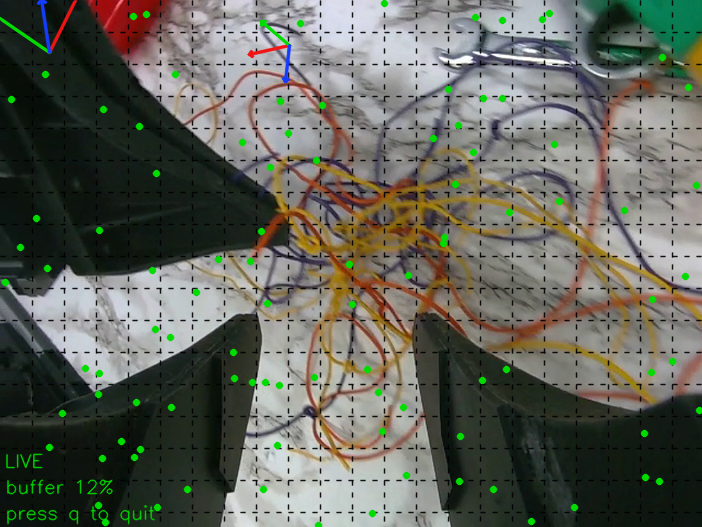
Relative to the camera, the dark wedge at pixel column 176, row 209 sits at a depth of 17.1 cm.
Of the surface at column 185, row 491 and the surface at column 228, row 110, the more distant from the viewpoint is the surface at column 228, row 110.
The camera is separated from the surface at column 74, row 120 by 14.2 cm.
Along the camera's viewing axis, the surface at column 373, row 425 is 24.0 cm out.
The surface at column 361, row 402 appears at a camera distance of 24.5 cm.
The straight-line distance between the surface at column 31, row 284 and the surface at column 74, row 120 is 6.3 cm.
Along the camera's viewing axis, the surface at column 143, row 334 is 35.4 cm out.
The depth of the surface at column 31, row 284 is 15.7 cm.
